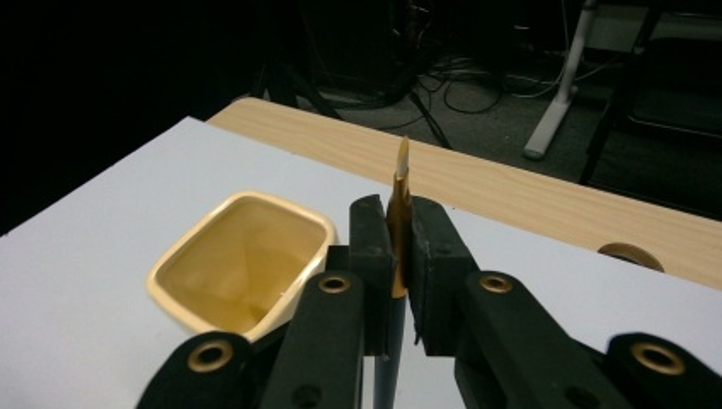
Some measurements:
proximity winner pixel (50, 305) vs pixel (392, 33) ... Pixel (50, 305)
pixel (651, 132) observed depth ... 0.771 meters
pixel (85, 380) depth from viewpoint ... 0.270 meters
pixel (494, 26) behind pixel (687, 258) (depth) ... 1.265 meters
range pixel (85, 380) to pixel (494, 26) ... 1.758 meters
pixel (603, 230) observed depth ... 0.332 meters
